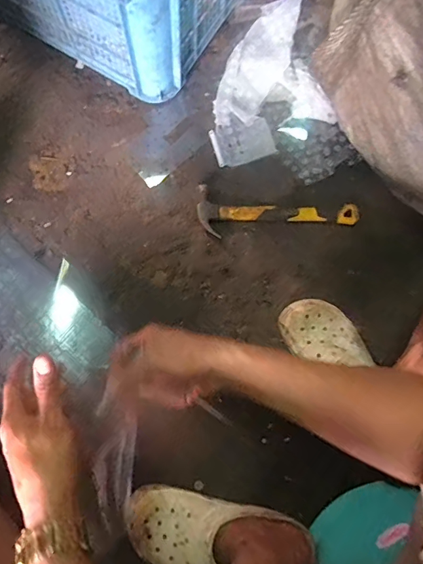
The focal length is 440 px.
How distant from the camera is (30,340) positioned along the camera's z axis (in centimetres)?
72.5

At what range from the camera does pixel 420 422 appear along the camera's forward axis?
1.321 feet

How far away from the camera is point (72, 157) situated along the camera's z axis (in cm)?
79.3

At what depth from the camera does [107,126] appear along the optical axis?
80.3 centimetres

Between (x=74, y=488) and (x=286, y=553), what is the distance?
1.226ft

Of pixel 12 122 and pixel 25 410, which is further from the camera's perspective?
pixel 12 122

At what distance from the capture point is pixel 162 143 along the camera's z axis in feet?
2.641

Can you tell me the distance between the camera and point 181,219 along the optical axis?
79.6cm

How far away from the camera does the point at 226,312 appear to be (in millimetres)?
781

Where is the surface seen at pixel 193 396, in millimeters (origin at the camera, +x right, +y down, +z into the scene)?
(-25, 124, 516)

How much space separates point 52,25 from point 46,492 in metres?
0.741

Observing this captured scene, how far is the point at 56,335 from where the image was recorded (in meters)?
0.734

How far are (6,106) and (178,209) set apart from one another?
39.5 centimetres

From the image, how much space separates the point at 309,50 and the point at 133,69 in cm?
35.3

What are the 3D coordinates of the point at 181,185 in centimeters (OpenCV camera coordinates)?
(-6.2, -18.7, 80.3)

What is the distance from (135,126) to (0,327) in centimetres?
43.8

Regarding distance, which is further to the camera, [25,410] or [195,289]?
[195,289]

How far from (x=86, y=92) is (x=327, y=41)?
0.464 metres

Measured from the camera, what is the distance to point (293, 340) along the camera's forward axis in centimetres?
72.7

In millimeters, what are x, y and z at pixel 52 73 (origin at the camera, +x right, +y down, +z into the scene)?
(-321, -419, 806)
